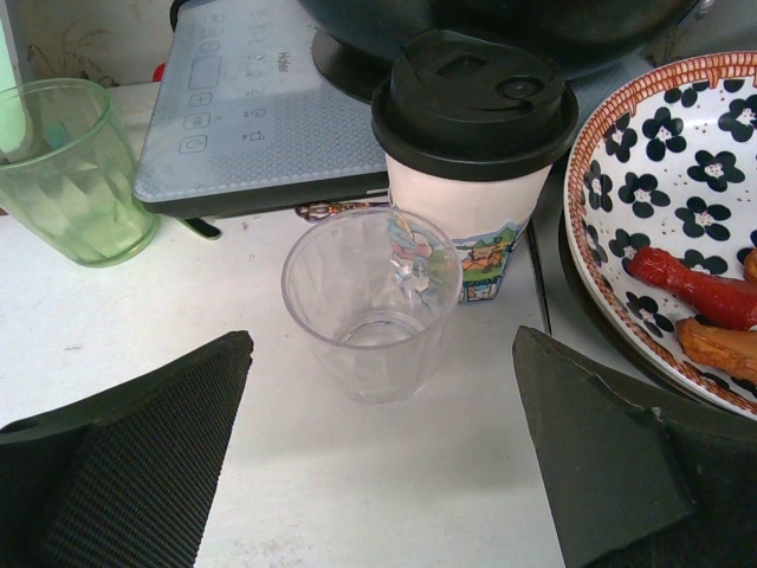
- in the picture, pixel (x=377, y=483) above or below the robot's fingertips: below
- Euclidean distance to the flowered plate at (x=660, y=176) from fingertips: 8.2 inches
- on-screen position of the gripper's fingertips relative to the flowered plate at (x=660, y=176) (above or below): below
